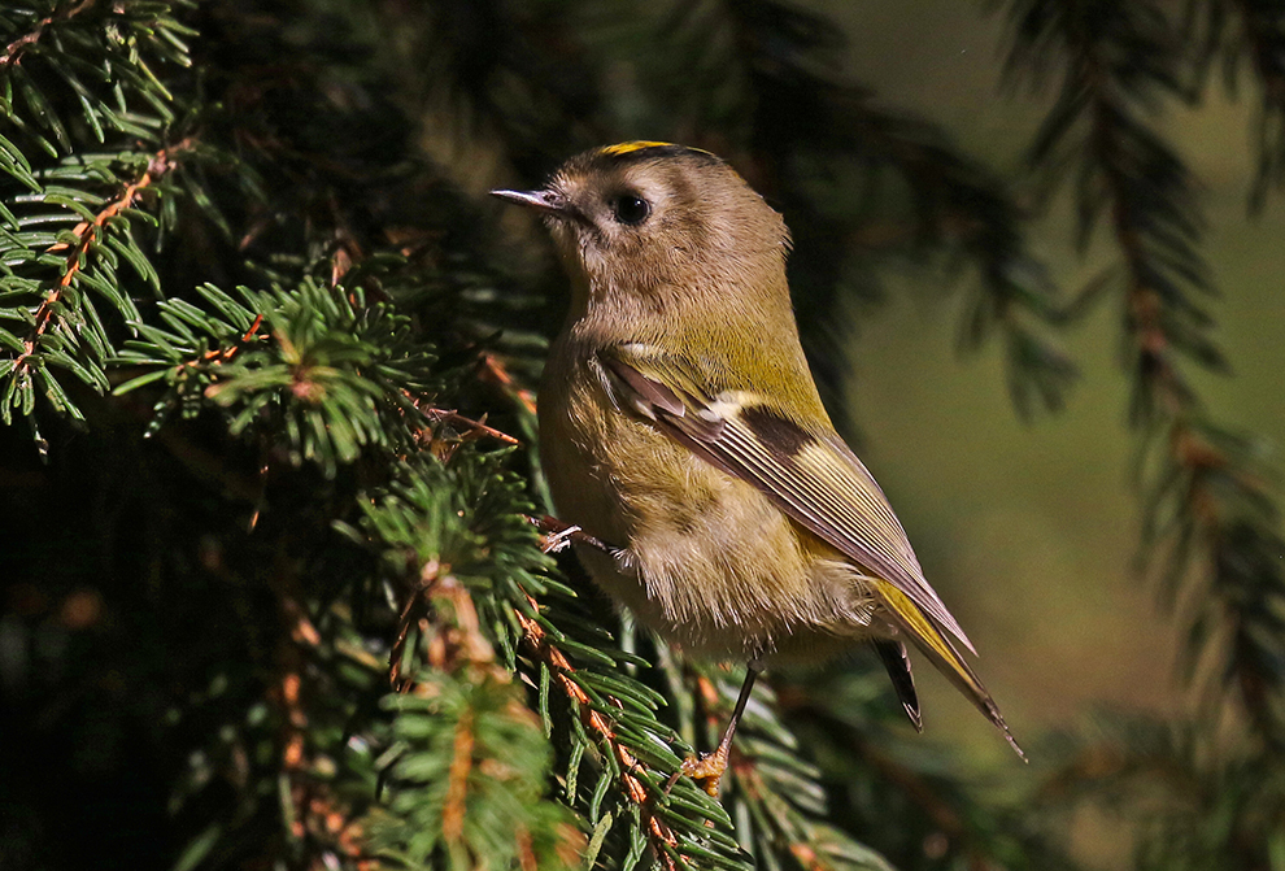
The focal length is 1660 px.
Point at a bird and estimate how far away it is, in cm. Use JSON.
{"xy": [714, 436], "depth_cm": 18.3}
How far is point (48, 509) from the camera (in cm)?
17.0
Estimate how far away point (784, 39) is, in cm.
20.3
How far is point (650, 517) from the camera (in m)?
0.176
